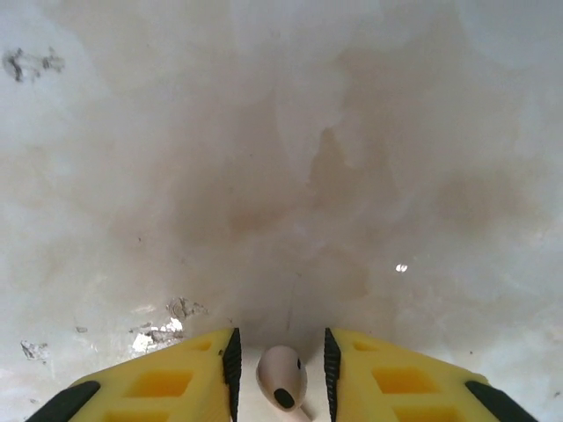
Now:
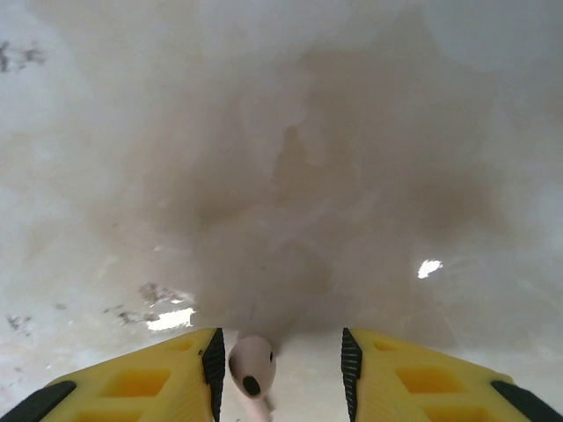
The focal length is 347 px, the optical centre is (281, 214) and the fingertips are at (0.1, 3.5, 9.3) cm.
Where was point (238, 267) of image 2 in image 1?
[273, 276]
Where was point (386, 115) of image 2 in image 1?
[422, 115]
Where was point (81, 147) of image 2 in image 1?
[101, 157]
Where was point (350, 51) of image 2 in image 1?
[385, 51]
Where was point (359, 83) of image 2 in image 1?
[395, 83]
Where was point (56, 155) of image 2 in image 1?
[74, 166]
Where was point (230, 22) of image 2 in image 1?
[262, 22]
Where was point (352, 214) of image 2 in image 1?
[389, 216]
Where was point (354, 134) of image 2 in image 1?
[391, 134]
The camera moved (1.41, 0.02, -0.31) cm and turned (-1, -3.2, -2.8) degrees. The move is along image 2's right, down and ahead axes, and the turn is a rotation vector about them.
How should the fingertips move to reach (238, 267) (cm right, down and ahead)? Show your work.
Same point in image 1: (273, 276)
Lens distortion: small
Without the rotation = (273, 276) rotated by (1, 3.2, 2.8) degrees = (290, 270)
Shift in x = 290 − 238 = 52 px
Pixels from centre = 290 − 281 = 9 px
Depth = (focal length × move right − pixels from centre × move ahead) / shift = (347 × 1.41 − 9 × (-0.31)) / 52 = (489.27 − (-2.79)) / 52 = 492.06 / 52 = 9.5 cm
Right of the camera = (x − centre x) × depth / focal length = (238 − 281) × 9.5 / 347 = -1.2 cm
Down from the camera = (y − centre y) × depth / focal length = (267 − 214) × 9.5 / 347 = 1.5 cm
From the fingertips = (right, down, depth) − fingertips = (-1.2, 1.5, 9.5) − (0.1, 3.5, 9.3) = (-1.3, -2.0, 0.2) cm
Between the fingers? no
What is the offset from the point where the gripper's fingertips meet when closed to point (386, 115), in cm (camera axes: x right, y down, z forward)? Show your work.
Same point in image 1: (422, 115)
Lens distortion: small
Without the rotation = (422, 115) rotated by (1, 3.2, 2.8) degrees = (451, 114)
Shift in x = 451 − 386 = 65 px
Pixels from centre = 451 − 281 = 170 px
Depth = (focal length × move right − pixels from centre × move ahead) / shift = (347 × 1.41 − 170 × (-0.31)) / 65 = (489.27 − (-52.7)) / 65 = 541.97 / 65 = 8.3 cm
Right of the camera = (x − centre x) × depth / focal length = (386 − 281) × 8.3 / 347 = 2.5 cm
Down from the camera = (y − centre y) × depth / focal length = (115 − 214) × 8.3 / 347 = -2.4 cm
From the fingertips = (right, down, depth) − fingertips = (2.5, -2.4, 8.3) − (0.1, 3.5, 9.3) = (2.4, -5.9, -1.0) cm
Between the fingers? no
